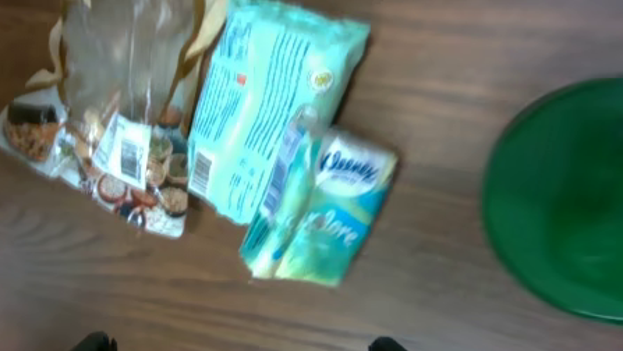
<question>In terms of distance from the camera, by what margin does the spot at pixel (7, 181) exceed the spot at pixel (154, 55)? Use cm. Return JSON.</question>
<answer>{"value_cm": 12.0}</answer>
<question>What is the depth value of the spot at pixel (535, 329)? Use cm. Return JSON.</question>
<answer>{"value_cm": 21.4}</answer>
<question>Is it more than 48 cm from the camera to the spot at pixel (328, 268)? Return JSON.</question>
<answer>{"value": false}</answer>
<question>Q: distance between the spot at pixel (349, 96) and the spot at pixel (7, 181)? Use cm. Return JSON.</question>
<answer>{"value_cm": 31.1}</answer>
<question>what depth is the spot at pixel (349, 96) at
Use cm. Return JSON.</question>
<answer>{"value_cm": 23.5}</answer>
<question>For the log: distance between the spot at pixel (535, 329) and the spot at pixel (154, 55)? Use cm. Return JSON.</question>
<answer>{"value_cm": 23.2}</answer>
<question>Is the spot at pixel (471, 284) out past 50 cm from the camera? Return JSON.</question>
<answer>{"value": false}</answer>
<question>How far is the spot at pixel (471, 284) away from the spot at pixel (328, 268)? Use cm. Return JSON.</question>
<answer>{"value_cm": 6.8}</answer>
